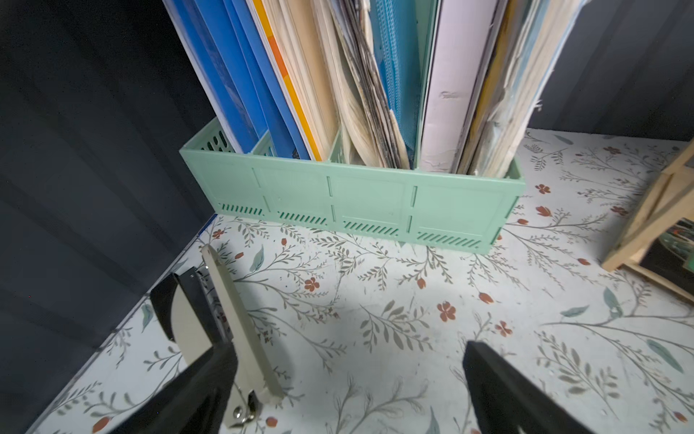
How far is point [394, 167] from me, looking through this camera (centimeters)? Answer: 24.2 centimeters
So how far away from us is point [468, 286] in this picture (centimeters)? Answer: 22.7 centimeters
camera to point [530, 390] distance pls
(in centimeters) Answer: 6.8 centimeters
